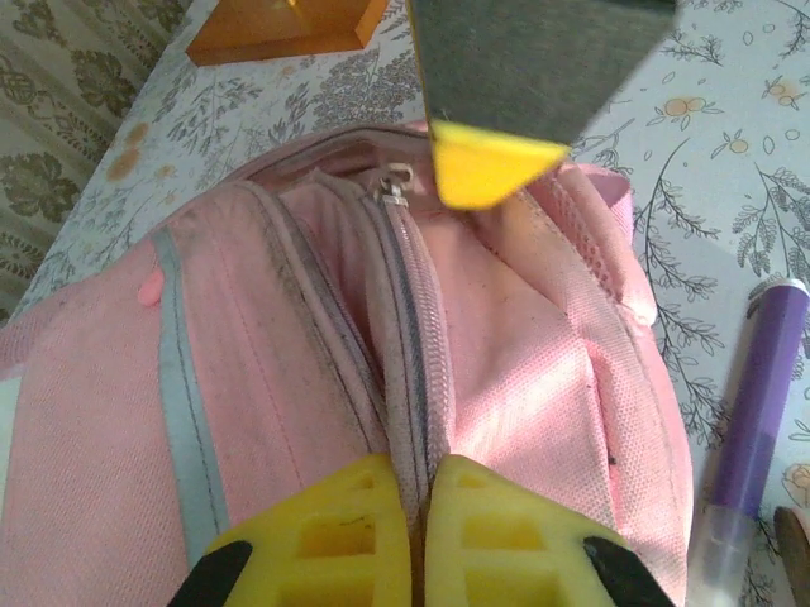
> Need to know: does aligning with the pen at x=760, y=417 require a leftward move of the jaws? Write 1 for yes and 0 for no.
0
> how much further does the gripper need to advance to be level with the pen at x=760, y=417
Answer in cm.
7.6 centimeters
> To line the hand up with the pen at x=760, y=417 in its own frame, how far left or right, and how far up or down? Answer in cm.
12.8 centimeters right / 4.5 centimeters down
